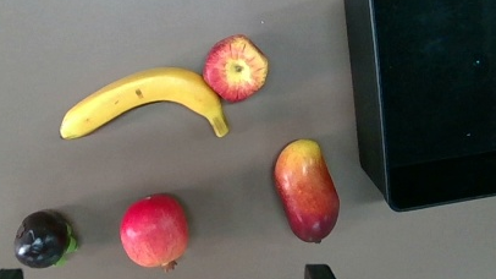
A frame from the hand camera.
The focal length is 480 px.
**To pick up the oval red-yellow fruit near [306, 189], how wide is it across? I need it in m. Leave out the unit.**
0.062

**the small dark fruit near [43, 239], width
I need it in m. Leave out the unit.**
0.061

**Give me the direct distance from the black box near [361, 93] to the curved yellow banana near [144, 98]. I need it in m. Leave out the unit.**
0.242

**I need the length of the oval red-yellow fruit near [306, 189]. I need it in m. Leave out the unit.**
0.117

**How much distance separates the camera from the apple? I need it in m. Leave out the unit.**
0.491

